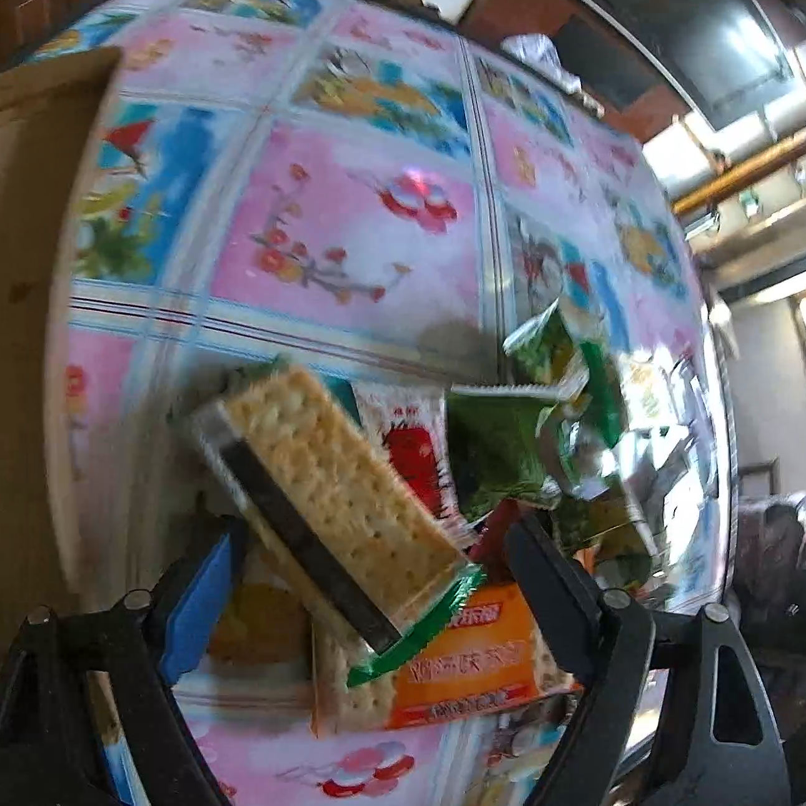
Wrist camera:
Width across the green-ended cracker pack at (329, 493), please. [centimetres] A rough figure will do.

About 5 centimetres

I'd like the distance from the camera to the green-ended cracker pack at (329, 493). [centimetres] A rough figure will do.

About 11 centimetres

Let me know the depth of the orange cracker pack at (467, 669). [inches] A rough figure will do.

About 5 inches

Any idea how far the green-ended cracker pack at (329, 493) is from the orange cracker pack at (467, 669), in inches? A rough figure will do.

About 3 inches

